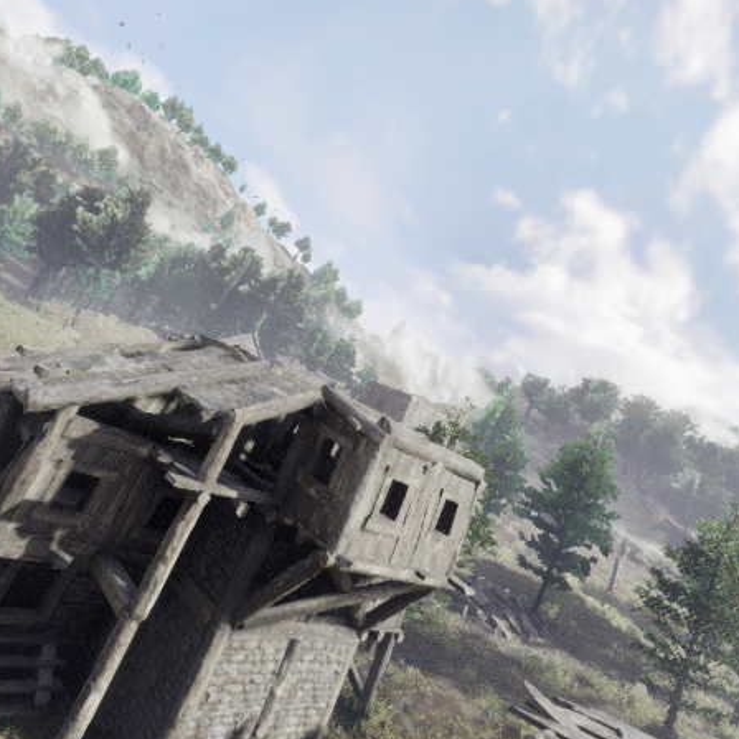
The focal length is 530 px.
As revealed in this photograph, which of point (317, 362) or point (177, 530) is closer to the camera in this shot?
point (177, 530)

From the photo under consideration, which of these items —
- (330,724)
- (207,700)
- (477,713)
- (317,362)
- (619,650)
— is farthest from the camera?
(317,362)

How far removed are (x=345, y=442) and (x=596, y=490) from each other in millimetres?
21910

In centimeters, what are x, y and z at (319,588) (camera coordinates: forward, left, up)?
(1457, 137, -579)

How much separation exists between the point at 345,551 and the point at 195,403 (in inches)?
186

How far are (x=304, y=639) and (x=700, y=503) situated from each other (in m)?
79.0

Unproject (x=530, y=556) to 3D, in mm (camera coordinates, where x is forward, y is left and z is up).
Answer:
(43675, -12700, -14717)

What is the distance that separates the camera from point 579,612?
35.1m

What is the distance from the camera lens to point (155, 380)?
1269 centimetres

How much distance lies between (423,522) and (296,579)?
348cm

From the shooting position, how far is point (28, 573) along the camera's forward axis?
652 inches

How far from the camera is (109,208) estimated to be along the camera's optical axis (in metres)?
45.6

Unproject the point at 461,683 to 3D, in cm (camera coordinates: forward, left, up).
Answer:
(2125, -345, -1190)

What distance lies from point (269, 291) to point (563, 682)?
5371 cm

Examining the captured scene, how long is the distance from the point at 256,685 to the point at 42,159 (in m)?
59.3

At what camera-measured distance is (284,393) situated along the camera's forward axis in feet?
43.4

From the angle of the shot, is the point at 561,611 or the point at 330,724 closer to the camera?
the point at 330,724

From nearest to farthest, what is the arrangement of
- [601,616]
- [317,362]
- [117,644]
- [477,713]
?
[117,644] < [477,713] < [601,616] < [317,362]

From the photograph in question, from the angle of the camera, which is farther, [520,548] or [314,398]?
[520,548]

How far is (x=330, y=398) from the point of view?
43.4ft

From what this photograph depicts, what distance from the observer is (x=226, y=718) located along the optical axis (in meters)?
13.3

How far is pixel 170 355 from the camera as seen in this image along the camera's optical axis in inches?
631

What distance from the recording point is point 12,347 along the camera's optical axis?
26.9 m
